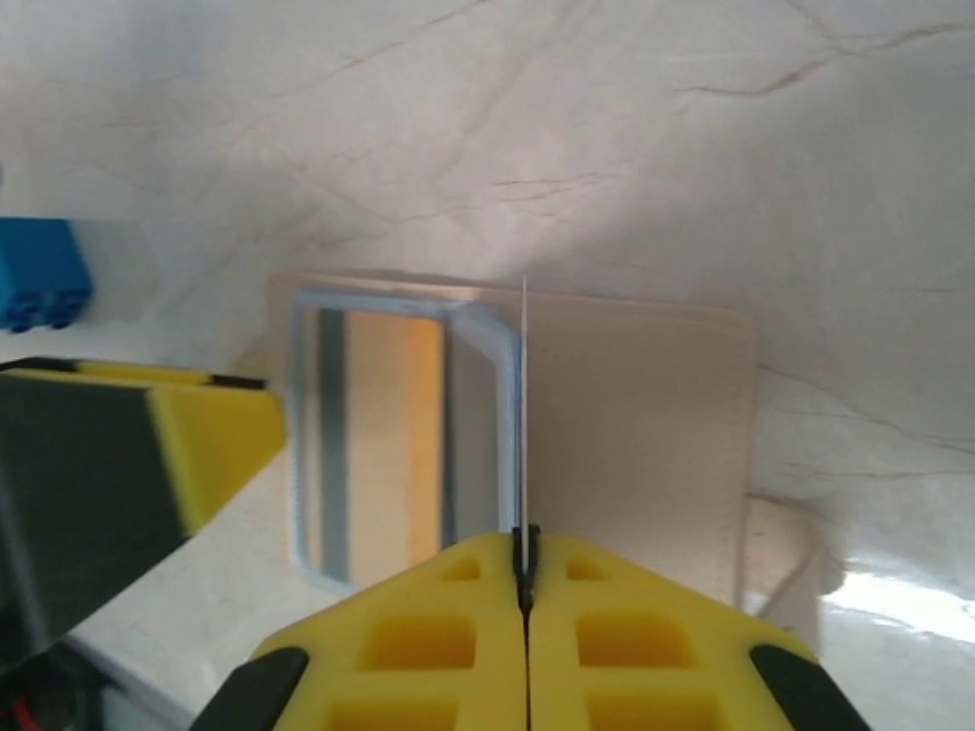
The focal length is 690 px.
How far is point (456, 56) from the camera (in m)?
0.185
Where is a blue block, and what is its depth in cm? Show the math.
Position in the image: (32, 276)
Opposite edges: (34, 218), (34, 325)
Span in pixels = 325 - 218 = 107 px
Real span ≈ 4.7 cm
Distance = focal length * real span / span in pixels = 690 * 4.7 / 107 = 30.3 cm
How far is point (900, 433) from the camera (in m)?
0.135
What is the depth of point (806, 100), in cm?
13.9
